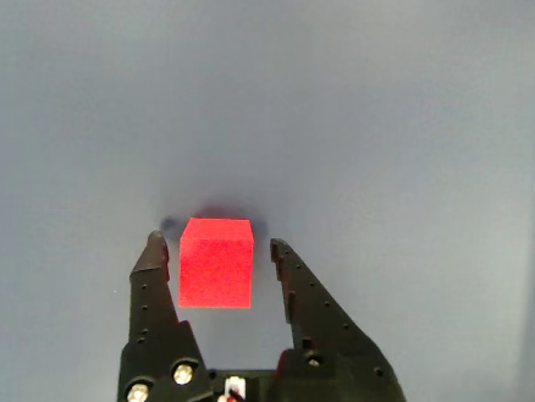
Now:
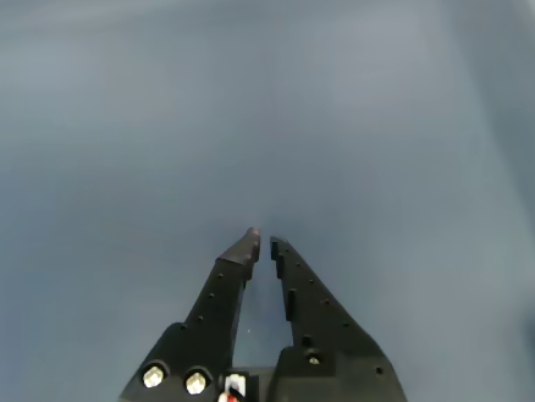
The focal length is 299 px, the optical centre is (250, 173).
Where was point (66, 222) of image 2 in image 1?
[16, 203]
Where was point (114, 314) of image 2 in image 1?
[78, 313]
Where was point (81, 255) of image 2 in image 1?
[36, 245]
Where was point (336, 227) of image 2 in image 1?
[335, 261]
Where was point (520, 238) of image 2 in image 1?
[514, 301]
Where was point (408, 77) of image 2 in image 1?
[473, 92]
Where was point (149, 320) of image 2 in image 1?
[117, 324]
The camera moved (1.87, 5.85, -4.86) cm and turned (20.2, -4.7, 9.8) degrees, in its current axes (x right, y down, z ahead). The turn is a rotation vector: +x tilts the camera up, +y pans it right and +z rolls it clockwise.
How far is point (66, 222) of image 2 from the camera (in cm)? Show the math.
In image 1: (16, 203)
Lens distortion: small
Corrected for the turn = (16, 203) rotated by (-20.2, 4.7, -9.8) degrees = (45, 355)
Shift in y = 355 − 222 = 133 px
Pixels from centre = 355 − 173 = 182 px
Depth = (focal length × move down − pixels from centre × move ahead) ÷ shift = (299 × 5.85 − 182 × (-4.86)) ÷ 133 = (1749.15 − (-884.52)) ÷ 133 = 2633.67 ÷ 133 = 19.8 cm
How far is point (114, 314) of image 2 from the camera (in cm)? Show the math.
In image 1: (78, 313)
Lens distortion: small
Corrected for the turn = (78, 313) rotated by (-20.2, 4.7, -9.8) degrees = (106, 499)
Shift in y = 499 − 314 = 185 px
Pixels from centre = 499 − 173 = 326 px
Depth = (focal length × move down − pixels from centre × move ahead) ÷ shift = (299 × 5.85 − 326 × (-4.86)) ÷ 185 = (1749.15 − (-1584.36)) ÷ 185 = 3333.51 ÷ 185 = 18.0 cm
